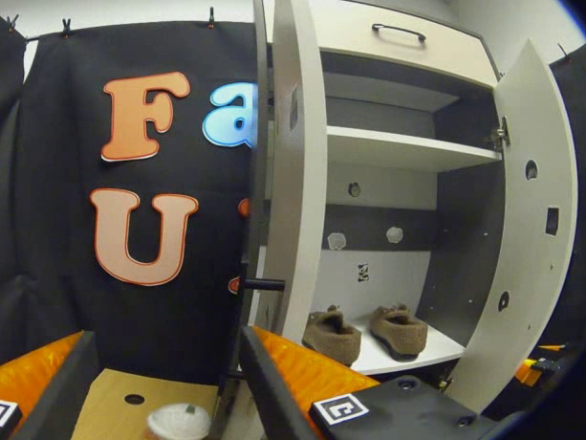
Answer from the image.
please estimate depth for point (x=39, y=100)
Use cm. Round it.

66 centimetres

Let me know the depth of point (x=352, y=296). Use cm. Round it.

79 centimetres

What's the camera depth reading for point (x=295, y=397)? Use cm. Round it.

9 centimetres

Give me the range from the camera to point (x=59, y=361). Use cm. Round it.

9 centimetres

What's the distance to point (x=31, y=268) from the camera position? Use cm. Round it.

65 centimetres

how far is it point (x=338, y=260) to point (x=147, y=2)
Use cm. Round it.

120 centimetres

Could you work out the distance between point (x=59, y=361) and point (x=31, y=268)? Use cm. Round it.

87 centimetres

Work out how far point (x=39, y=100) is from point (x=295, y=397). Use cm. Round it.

110 centimetres

